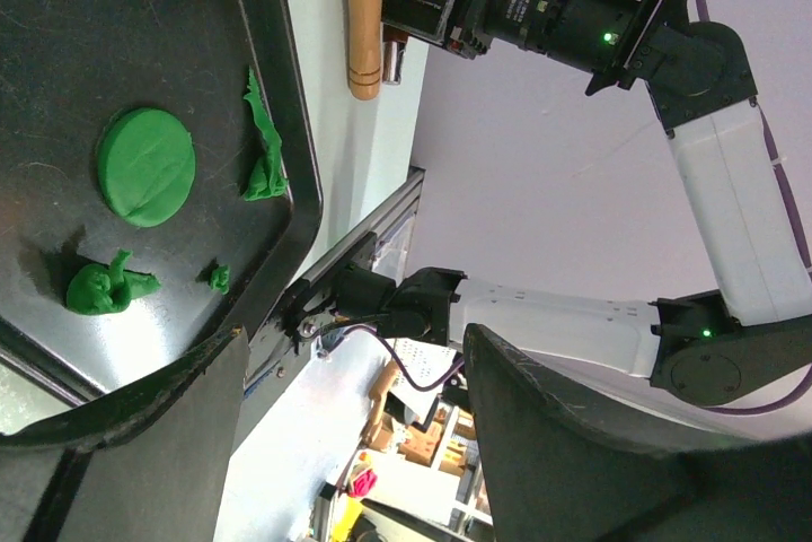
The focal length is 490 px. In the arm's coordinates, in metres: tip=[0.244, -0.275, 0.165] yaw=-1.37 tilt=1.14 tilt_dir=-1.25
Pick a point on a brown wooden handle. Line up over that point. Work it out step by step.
Brown wooden handle: at (364, 70)
Going straight down, the gripper lands at: (5, 201)
Offset right in the picture ≈ 0.309 m
Offset up in the picture ≈ -0.055 m, after correcting for the viewing angle (in raw pixels, the point is above the landing spot)
Picture right, in the arm's axes = (cos(yaw), sin(yaw)) = (cos(-1.37), sin(-1.37)) = (0.199, -0.980)
Picture up, in the arm's axes = (-sin(yaw), cos(yaw)) = (0.980, 0.199)
Move = offset right × picture right + offset up × picture up = 0.309 × (0.199, -0.980) + (-0.055) × (0.980, 0.199) = (0.008, -0.314) m
Goal = tip + move = (0.244, -0.275) + (0.008, -0.314) = (0.252, -0.589) m
Distance to move = √(0.008² + (-0.314)²) = 0.314 m
Lined up already (within 0.02 m)? 0.314 ≥ 0.02, so no
